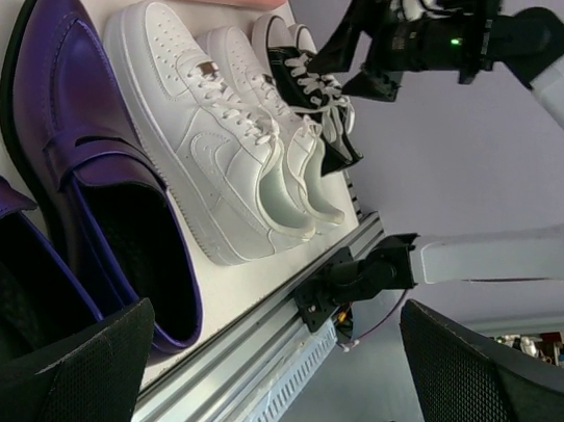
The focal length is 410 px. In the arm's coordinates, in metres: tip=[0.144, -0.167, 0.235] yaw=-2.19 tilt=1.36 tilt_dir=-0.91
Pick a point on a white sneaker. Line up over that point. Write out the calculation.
White sneaker: at (227, 45)
Going straight down, the gripper lands at: (8, 344)
Offset right in the picture ≈ 0.137 m
Offset up in the picture ≈ 0.348 m
Picture right, in the arm's axes = (cos(yaw), sin(yaw)) = (cos(-2.19), sin(-2.19)) = (-0.580, -0.814)
Picture up, in the arm's axes = (-sin(yaw), cos(yaw)) = (0.814, -0.580)
Move = offset right × picture right + offset up × picture up = 0.137 × (-0.580, -0.814) + 0.348 × (0.814, -0.580) = (0.204, -0.313) m
New position = tip + move = (0.144, -0.167) + (0.204, -0.313) = (0.348, -0.480) m
Distance to move = √(0.204² + (-0.313)²) = 0.374 m
Lined up before moving (within 0.02 m)? 0.374 ≥ 0.02, so no
